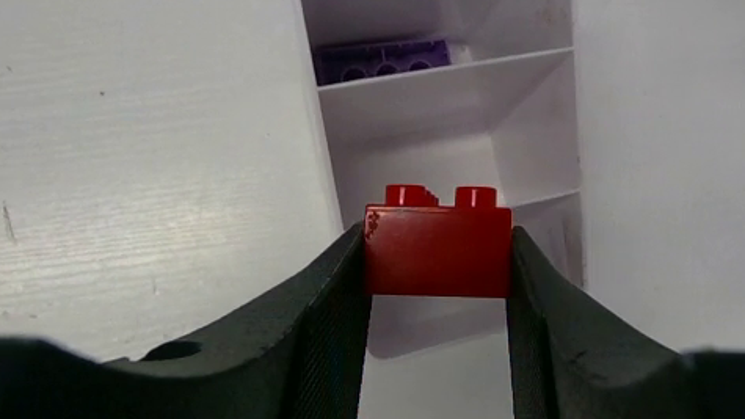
the depth move for the red lego near (428, 248) to reach the purple brick near (356, 60), relative to the camera, is farther
To align with the gripper, the purple brick near (356, 60) must be shifted in the image frame to the right.
Vertical direction in the photo, the purple brick near (356, 60) to the red lego near (428, 248): down.
